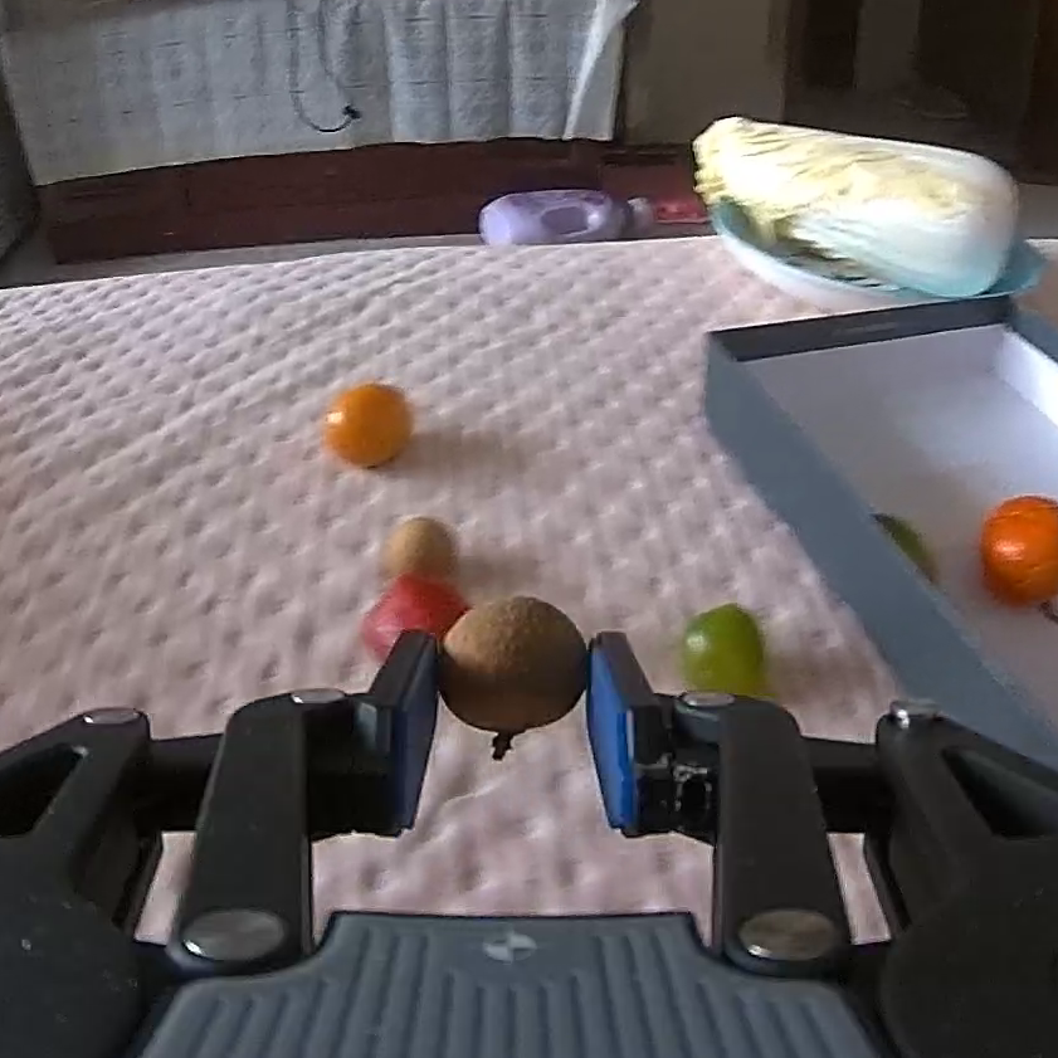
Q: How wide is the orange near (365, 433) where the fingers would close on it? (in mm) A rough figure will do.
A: 35 mm
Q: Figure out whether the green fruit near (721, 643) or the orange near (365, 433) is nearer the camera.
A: The green fruit
